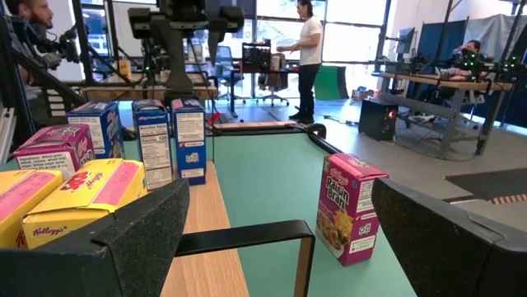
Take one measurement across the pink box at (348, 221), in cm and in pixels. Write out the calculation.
Actual span ≈ 13.4 cm
Endpoints: (343, 265), (357, 158)
Apparent span = √((357 - 343)² + (265 - 158)²) = 108 px
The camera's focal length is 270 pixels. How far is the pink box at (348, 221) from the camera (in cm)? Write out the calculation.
Depth = focal length × actual span / apparent span = 270 × 13.4 / 108 = 33.5 cm
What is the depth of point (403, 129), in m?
3.718
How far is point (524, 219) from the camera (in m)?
2.063
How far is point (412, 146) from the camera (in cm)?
353.5
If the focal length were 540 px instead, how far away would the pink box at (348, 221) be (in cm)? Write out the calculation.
Depth = focal length × actual span / apparent span = 540 × 13.4 / 108 = 67.0 cm
